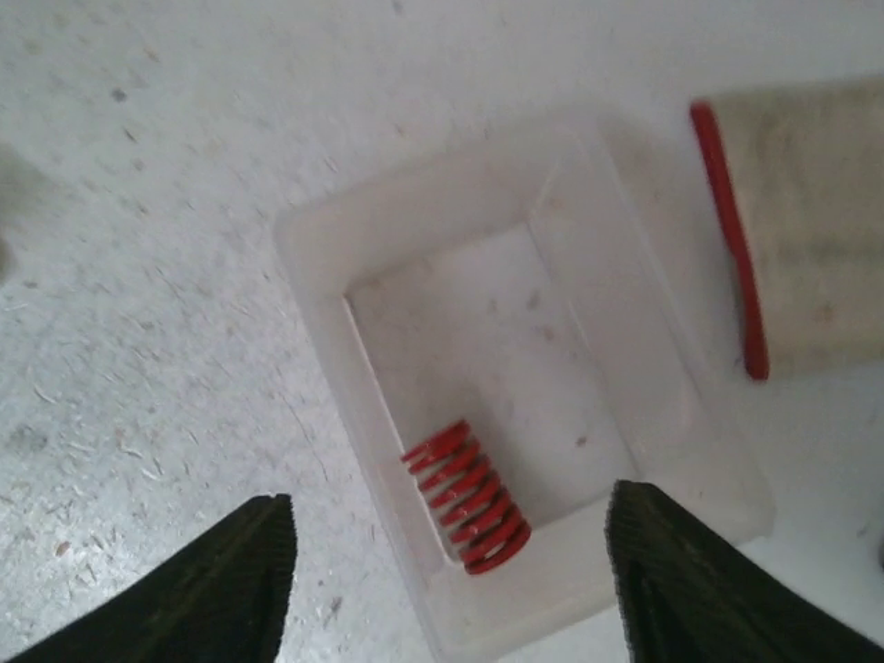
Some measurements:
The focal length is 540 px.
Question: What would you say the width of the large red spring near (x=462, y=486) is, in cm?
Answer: approximately 2.7 centimetres

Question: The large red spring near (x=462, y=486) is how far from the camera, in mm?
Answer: approximately 198 millimetres

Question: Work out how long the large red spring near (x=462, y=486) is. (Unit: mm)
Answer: approximately 51 millimetres

